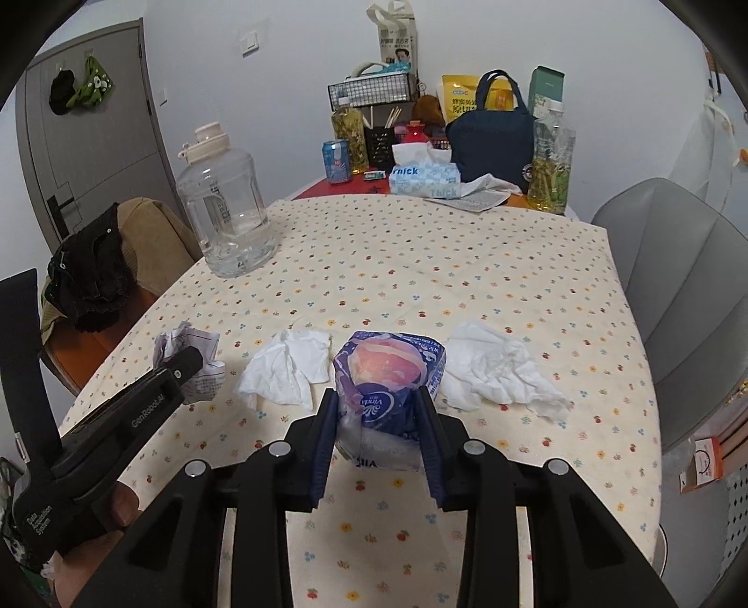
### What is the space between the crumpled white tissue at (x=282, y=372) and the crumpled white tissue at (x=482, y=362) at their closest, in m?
~0.094 meters

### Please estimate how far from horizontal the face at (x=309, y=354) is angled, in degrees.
~18°

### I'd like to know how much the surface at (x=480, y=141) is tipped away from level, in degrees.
~82°

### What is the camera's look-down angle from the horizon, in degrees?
~40°

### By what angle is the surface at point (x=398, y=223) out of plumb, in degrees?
~90°

